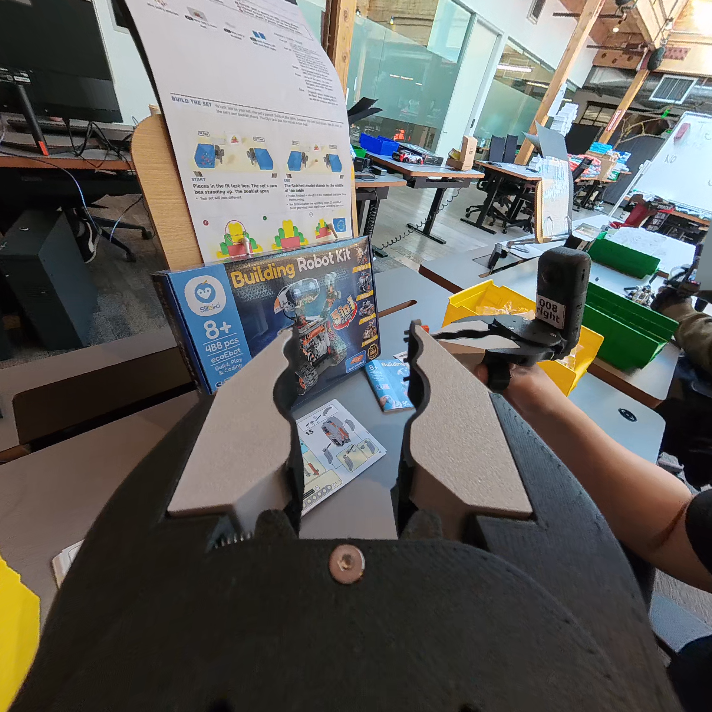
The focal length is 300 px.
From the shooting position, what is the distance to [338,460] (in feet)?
1.408

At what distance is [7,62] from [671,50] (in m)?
8.131

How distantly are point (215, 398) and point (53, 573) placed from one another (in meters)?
0.374

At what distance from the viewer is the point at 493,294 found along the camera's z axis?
78.0 centimetres

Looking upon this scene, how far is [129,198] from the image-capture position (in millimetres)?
2792

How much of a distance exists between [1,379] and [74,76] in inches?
48.90

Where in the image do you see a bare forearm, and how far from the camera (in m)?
[601,477], 0.348 m

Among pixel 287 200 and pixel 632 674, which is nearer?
pixel 632 674

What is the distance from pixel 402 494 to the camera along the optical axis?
0.395m

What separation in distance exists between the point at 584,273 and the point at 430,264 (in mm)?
828

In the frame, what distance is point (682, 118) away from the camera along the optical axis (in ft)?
8.332

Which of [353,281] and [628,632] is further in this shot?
[353,281]

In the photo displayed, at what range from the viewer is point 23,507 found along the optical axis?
12.73 inches

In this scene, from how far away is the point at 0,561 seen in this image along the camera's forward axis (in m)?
0.223

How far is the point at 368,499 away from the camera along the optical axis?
398mm

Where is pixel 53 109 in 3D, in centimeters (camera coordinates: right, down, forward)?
(-105.0, -85.8, 103.8)

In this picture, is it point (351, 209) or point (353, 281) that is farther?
point (351, 209)

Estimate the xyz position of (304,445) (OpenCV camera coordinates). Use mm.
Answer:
(-75, 131, 436)
